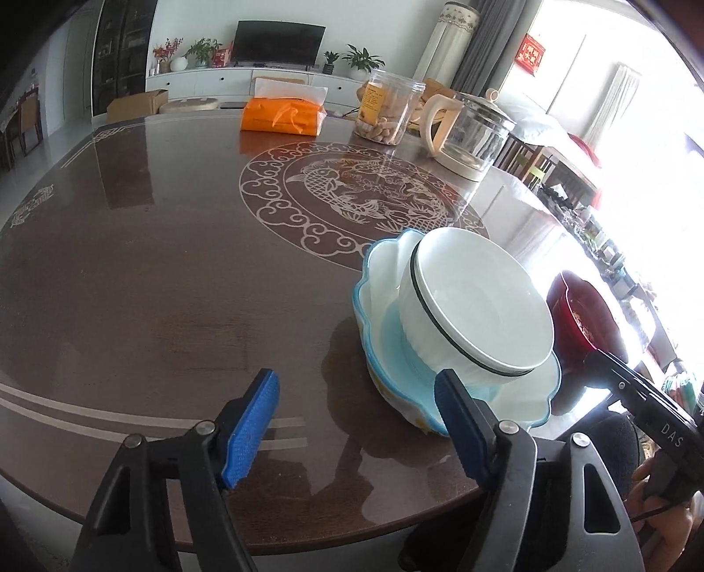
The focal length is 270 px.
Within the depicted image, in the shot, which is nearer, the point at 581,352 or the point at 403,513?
the point at 403,513

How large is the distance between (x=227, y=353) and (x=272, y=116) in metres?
0.416

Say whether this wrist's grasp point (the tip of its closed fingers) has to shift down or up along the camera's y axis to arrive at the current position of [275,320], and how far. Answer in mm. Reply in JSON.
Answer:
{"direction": "up", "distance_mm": 22}

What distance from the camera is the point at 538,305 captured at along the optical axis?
0.168m

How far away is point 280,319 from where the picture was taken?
0.627 ft

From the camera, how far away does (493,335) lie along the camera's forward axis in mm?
159

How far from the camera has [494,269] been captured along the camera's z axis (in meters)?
0.186

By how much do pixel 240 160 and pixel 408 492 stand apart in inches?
16.09

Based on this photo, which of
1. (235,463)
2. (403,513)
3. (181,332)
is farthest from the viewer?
(181,332)

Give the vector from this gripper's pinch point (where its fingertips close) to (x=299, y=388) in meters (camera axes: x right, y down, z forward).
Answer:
(-0.036, 0.020, 0.035)

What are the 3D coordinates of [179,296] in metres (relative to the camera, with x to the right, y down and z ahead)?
(-0.134, -0.005, 0.175)

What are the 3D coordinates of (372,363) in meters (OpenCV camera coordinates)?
(0.008, 0.030, 0.132)

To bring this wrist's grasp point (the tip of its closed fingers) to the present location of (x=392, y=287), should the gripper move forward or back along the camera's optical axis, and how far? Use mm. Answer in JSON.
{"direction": "forward", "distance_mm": 42}

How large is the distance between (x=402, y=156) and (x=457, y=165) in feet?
0.429

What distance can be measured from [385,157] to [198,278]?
395mm

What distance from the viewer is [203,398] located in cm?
14.1

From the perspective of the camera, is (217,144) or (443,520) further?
(217,144)

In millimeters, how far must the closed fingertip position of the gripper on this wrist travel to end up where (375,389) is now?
57

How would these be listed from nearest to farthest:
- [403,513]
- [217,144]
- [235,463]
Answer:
[235,463], [403,513], [217,144]

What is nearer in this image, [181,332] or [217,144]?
[181,332]

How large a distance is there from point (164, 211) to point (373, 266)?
228 mm

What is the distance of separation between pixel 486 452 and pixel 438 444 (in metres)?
0.116

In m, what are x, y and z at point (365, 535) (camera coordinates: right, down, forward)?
(0.006, 0.142, 0.120)

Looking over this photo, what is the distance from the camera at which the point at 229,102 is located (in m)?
1.879

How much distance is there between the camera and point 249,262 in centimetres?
21.3

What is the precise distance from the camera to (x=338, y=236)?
10.44 inches

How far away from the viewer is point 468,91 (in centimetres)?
182.6
